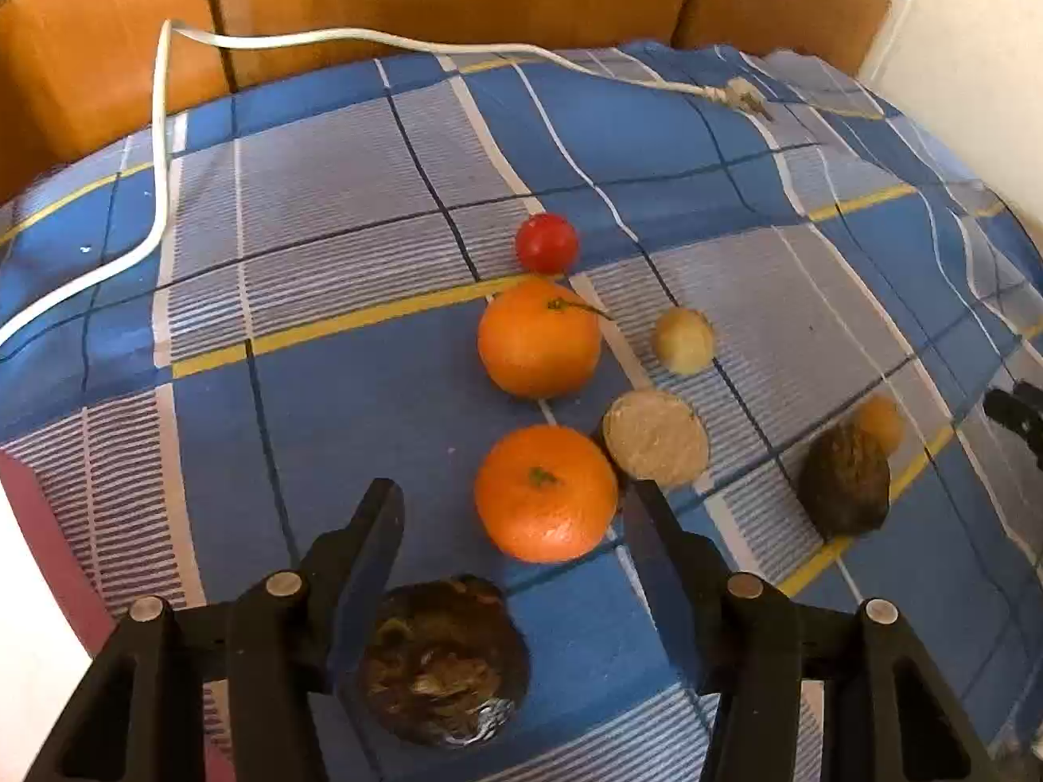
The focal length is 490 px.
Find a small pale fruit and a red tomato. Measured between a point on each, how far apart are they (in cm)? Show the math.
Small pale fruit: pixel (684, 340), depth ≈ 16.6 cm
Red tomato: pixel (546, 241), depth ≈ 18.4 cm
Offset across the image ≈ 6.2 cm
Depth offset = 18.4 − 16.6 = 1.8 cm
Distance = √(offset across the image² + depth offset²) = √(6.2² + 1.8²) = 6.5 cm
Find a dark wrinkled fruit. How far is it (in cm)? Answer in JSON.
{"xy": [442, 663], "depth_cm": 9.7}
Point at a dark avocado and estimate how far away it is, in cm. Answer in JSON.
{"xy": [843, 480], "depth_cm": 13.9}
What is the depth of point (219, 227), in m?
0.189
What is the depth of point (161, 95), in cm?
14.3
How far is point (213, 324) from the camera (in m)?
0.162
